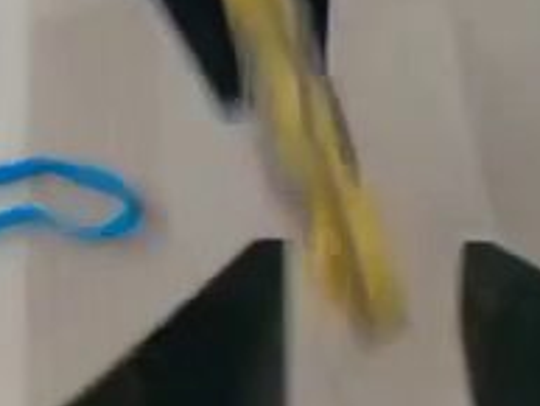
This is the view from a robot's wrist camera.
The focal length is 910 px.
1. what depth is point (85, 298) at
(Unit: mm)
275 mm
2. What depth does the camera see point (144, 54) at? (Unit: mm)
299 mm
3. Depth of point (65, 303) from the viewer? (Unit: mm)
276 mm
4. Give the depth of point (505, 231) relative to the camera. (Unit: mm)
248 mm
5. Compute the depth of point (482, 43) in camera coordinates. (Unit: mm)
268 mm
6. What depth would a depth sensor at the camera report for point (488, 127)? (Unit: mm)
258 mm
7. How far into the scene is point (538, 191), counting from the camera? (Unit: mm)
249 mm
